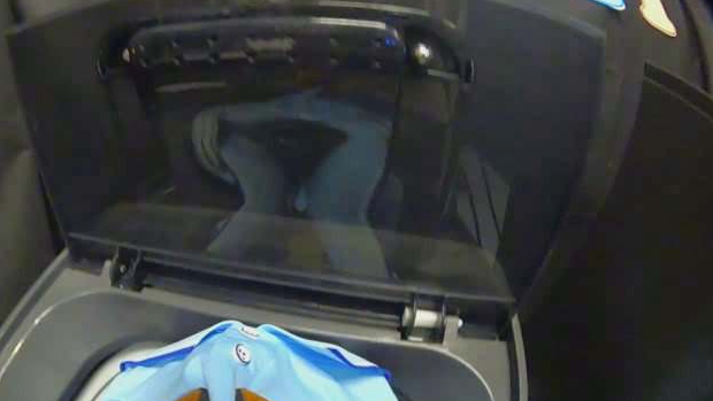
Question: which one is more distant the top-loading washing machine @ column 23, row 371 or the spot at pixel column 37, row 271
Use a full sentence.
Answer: Out of the top-loading washing machine @ column 23, row 371 and the spot at pixel column 37, row 271, the one further from the camera is the spot at pixel column 37, row 271.

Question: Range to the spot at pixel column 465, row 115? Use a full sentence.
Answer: The spot at pixel column 465, row 115 sits 19.2 cm from the camera.

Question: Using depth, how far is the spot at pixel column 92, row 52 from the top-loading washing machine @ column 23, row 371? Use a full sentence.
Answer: The direct distance between the spot at pixel column 92, row 52 and the top-loading washing machine @ column 23, row 371 works out to 26.5 cm.

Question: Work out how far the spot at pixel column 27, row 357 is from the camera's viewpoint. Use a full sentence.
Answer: From where the picture was taken, the spot at pixel column 27, row 357 is about 17.1 cm away.

